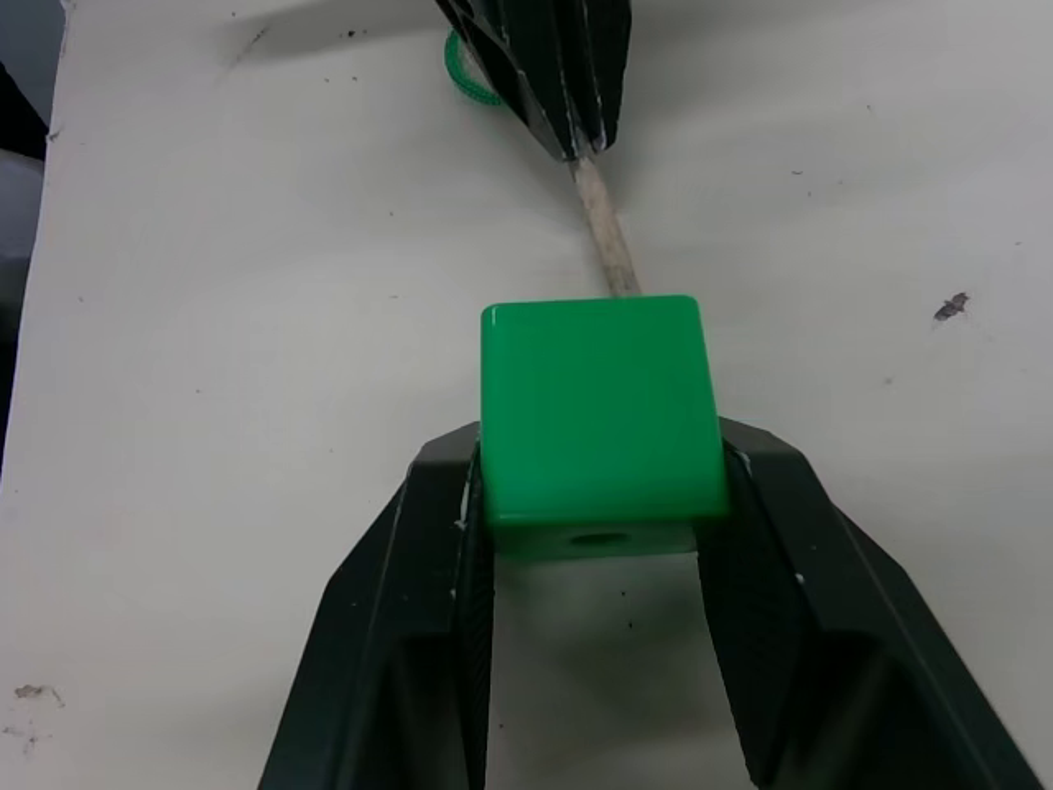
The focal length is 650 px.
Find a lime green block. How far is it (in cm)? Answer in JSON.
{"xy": [601, 432], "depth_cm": 7.5}
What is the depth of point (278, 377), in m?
0.111
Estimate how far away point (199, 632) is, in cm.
9.6
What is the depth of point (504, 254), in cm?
11.7
